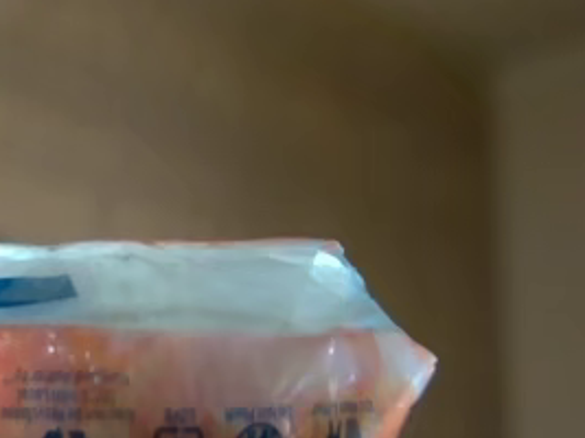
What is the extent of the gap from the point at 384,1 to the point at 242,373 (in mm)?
788

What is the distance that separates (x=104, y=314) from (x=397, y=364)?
0.03m

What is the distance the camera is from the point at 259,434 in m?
0.07

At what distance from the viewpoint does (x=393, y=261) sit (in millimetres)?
750

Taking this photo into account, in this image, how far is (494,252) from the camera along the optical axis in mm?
909

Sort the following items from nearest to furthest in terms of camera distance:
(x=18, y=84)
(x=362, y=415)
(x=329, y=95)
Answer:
1. (x=362, y=415)
2. (x=18, y=84)
3. (x=329, y=95)

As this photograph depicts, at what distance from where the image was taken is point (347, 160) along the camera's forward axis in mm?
720

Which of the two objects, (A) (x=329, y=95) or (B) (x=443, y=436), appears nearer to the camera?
(A) (x=329, y=95)

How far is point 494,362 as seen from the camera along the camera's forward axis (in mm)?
868

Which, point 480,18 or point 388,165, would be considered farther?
point 480,18

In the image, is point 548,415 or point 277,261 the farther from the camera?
point 548,415

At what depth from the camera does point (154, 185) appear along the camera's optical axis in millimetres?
528

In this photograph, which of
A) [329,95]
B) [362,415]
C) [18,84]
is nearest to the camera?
[362,415]

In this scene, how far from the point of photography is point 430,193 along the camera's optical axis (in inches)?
32.49

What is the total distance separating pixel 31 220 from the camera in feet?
1.46

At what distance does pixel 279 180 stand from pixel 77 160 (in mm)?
209

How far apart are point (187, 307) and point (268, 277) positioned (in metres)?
0.01

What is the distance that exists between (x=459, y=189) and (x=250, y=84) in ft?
1.11

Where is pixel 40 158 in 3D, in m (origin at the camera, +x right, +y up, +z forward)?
(-0.168, 0.041, 0.457)

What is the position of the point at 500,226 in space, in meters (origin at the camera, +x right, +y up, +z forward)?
(0.240, -0.010, 0.920)

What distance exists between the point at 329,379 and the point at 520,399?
85.9 cm

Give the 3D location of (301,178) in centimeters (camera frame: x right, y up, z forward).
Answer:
(0.5, 3.6, 66.1)

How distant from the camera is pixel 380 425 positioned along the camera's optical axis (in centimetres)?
7.3
